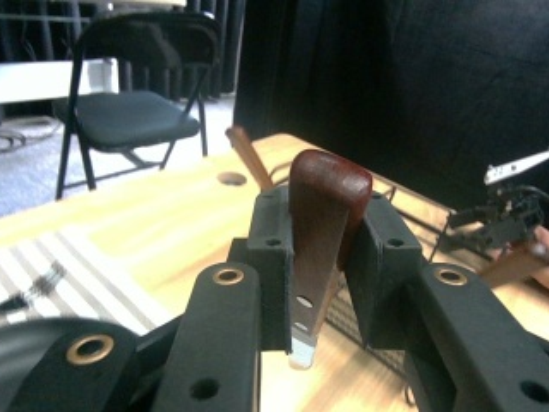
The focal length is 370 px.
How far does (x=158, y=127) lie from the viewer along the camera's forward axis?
1.17 metres

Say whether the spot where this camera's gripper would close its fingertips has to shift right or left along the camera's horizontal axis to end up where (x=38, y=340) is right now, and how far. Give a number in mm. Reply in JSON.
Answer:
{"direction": "left", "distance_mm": 201}

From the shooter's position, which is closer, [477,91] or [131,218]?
[131,218]

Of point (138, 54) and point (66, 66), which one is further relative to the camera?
point (66, 66)

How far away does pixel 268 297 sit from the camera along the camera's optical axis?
0.08 m

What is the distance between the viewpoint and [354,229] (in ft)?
0.29

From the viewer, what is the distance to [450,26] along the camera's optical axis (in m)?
1.22

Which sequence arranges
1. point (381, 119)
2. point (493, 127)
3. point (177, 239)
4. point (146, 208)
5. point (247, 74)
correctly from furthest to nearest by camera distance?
point (247, 74), point (381, 119), point (493, 127), point (146, 208), point (177, 239)

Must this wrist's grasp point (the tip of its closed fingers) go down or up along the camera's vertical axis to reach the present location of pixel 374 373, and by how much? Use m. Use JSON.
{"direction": "down", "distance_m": 0.149}

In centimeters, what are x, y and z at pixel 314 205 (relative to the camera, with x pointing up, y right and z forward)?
(0.0, 1.0, 8.9)

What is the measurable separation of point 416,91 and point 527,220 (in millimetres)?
1010

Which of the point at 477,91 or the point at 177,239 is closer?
the point at 177,239

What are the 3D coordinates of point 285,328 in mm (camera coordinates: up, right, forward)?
(-27, 2, 81)

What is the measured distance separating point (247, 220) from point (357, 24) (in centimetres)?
121.5

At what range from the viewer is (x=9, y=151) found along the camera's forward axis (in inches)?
70.45

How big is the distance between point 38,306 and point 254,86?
144.8cm

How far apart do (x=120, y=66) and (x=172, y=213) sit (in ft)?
6.52

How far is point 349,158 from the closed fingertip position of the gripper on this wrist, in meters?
1.57

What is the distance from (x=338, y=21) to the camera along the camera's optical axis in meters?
1.48

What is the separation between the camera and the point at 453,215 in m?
0.59

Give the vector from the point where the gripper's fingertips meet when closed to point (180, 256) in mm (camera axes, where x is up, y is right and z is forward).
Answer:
(-52, -122, 329)

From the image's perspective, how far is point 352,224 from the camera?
0.09 metres

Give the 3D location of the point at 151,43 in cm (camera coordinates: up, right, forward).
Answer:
(43.8, -33.0, 100.9)

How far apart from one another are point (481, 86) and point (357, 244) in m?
1.36

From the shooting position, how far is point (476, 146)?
1265mm

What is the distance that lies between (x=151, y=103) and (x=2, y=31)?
1050 mm

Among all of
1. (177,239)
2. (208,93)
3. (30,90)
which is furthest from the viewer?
(208,93)
